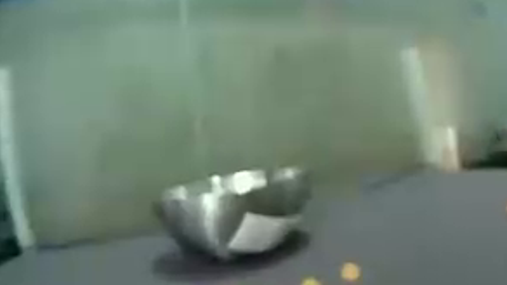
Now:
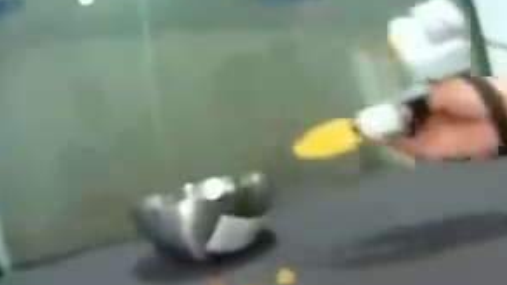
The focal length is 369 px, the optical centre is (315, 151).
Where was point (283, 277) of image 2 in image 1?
[311, 283]
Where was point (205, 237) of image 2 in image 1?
[228, 234]
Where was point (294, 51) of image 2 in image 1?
[340, 45]
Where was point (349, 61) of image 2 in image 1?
[398, 58]
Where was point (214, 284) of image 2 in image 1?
[237, 284]
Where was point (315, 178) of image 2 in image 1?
[356, 178]
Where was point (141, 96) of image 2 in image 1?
[178, 84]
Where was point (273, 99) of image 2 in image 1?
[316, 94]
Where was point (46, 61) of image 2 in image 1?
[81, 45]
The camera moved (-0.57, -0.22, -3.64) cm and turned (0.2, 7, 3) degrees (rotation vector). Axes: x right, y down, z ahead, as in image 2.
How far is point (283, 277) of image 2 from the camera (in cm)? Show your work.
Match in image 1: (311, 283)
Lens distortion: too large to triangulate
Depth by eye: about 35.2 cm
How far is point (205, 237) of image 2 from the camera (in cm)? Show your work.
Match in image 1: (228, 234)
Lens distortion: too large to triangulate
Depth by eye: about 39.1 cm
